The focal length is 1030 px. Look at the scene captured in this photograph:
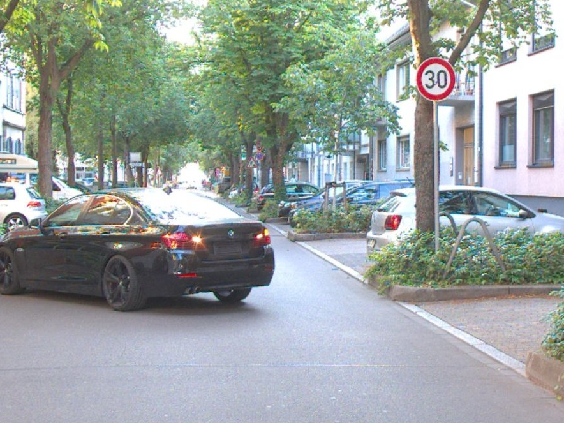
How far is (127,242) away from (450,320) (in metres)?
3.95

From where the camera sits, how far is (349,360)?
9038mm

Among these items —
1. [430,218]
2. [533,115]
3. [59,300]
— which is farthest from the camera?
[533,115]

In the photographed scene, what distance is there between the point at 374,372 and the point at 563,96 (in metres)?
19.1

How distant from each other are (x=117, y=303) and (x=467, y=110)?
82.3 ft

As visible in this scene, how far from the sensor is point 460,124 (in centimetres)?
3664

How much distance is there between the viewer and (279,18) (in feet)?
126

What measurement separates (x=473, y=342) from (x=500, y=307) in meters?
2.65

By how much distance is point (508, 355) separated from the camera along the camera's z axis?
9.40m

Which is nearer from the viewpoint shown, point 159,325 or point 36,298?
point 159,325

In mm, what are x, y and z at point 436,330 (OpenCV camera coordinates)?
(1671, 1226, 11139)

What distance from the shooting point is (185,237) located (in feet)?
39.6

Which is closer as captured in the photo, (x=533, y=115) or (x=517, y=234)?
(x=517, y=234)

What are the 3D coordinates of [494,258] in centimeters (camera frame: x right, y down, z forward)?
(303, 64, 1461)

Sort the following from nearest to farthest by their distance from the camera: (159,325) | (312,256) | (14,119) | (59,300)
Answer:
(159,325) < (59,300) < (312,256) < (14,119)

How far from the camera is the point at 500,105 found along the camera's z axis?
105 ft

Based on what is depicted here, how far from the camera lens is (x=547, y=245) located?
14792 millimetres

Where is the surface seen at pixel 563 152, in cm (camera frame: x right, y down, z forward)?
(720, -144, 2609)

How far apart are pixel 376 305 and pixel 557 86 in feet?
49.3

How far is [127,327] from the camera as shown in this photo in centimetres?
1115

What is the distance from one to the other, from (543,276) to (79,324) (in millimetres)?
6578

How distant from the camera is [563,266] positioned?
14.6 m

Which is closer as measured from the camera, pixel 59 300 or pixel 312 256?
pixel 59 300
